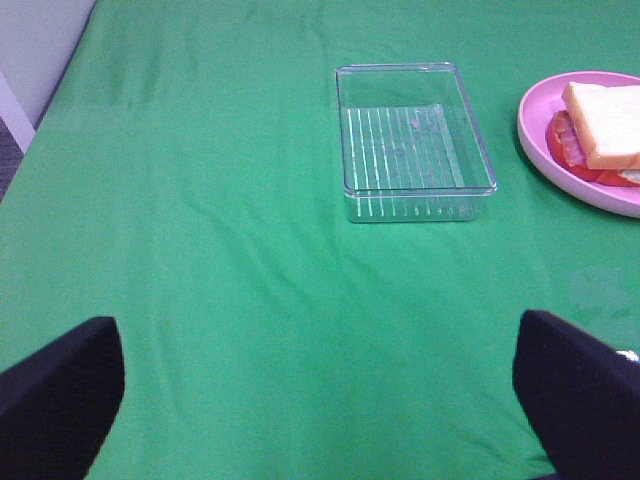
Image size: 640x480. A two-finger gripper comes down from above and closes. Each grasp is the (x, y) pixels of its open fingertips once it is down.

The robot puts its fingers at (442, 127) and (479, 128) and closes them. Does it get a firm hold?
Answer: Yes

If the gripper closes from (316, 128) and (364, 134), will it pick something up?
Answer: Yes

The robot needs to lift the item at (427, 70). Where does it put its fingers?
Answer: [[438, 139], [493, 150]]

